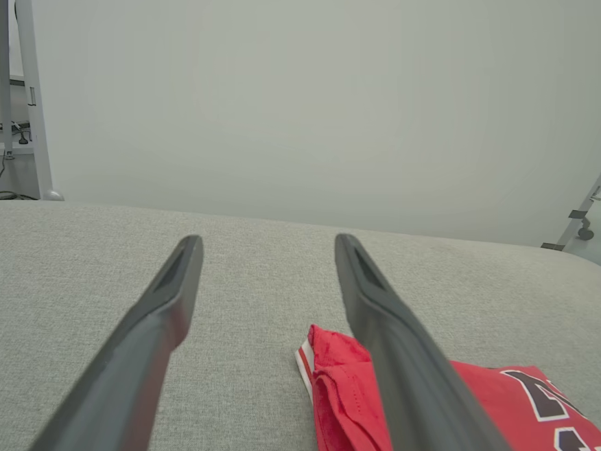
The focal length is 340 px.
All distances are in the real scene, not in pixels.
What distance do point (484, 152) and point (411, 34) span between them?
0.286 metres

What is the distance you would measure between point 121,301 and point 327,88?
51.8 cm

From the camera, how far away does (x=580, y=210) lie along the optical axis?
82.9 centimetres

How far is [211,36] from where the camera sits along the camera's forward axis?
1.839ft

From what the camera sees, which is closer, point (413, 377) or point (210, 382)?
point (413, 377)

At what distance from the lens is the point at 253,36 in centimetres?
57.0

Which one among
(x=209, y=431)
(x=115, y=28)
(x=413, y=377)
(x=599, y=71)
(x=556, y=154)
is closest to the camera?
(x=413, y=377)

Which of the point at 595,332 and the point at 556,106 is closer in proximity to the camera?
the point at 595,332

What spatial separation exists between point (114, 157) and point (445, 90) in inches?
25.89

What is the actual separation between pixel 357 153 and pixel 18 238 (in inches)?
23.04

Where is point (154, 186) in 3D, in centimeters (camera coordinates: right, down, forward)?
(-31.2, -8.5, 68.3)

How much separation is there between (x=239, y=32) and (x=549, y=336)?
2.004 feet

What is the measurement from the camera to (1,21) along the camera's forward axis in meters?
1.048

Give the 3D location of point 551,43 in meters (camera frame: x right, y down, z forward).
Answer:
(0.447, -0.325, 0.634)

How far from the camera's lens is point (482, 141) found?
71.6 centimetres

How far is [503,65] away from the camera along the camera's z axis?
0.645 meters

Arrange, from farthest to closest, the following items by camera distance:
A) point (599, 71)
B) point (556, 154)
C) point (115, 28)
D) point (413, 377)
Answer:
point (556, 154) → point (599, 71) → point (115, 28) → point (413, 377)

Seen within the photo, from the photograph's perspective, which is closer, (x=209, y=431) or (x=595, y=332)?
(x=209, y=431)

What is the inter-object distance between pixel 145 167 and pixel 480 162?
69.4cm

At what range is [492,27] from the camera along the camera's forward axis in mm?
609

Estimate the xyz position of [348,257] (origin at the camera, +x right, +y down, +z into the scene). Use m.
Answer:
(0.013, 0.009, 0.095)

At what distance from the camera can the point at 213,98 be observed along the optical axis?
0.612m

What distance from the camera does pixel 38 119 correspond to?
586 mm
